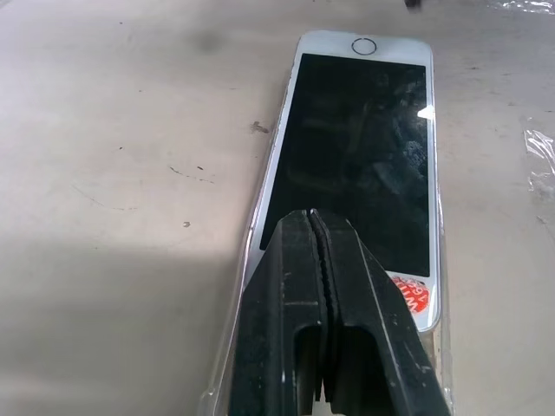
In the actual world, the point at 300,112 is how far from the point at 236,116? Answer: The straight-line distance between the point at 300,112 and the point at 236,116 is 3 centimeters.
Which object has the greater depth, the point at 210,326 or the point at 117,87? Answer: Between the point at 210,326 and the point at 117,87, the greater distance from the camera belongs to the point at 117,87.
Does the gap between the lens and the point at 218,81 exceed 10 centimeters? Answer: Yes
